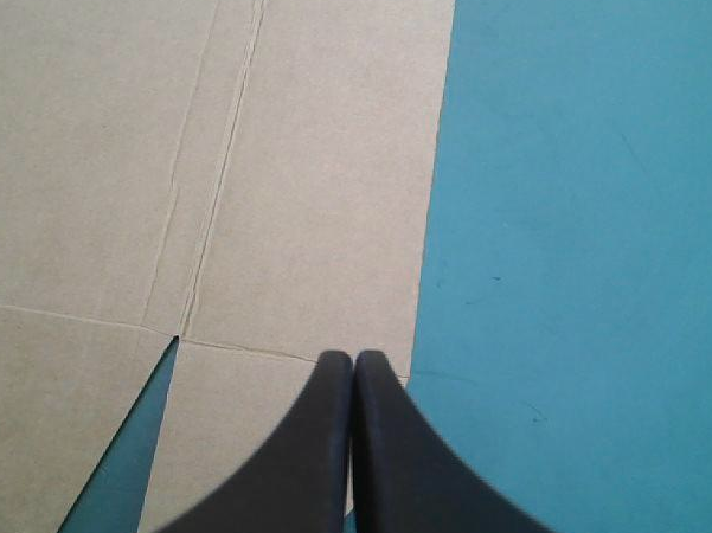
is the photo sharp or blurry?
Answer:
mostly sharp, with the gripper fingers a bit soft
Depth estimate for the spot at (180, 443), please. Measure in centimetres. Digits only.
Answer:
23.7
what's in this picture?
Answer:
a flattened piece of creased brown cardboard lies on a plain blue-teal surface, with the dark gripper fingers showing at the bottom.
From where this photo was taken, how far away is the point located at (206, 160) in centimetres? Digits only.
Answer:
26.7
